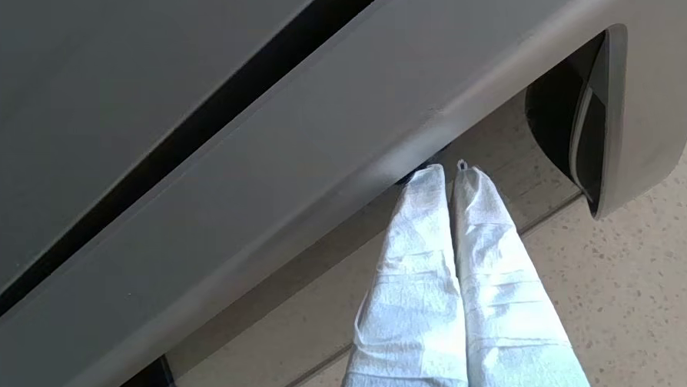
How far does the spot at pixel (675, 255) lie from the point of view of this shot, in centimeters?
roughly 30.4 centimeters

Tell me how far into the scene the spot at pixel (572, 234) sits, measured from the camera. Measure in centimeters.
roughly 33.1 centimeters

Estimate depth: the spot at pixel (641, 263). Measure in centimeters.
roughly 31.2 centimeters

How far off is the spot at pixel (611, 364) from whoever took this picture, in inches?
roughly 12.2 inches

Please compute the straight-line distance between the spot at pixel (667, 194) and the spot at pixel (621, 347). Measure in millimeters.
roughly 107 millimeters

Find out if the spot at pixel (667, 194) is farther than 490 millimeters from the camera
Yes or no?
no

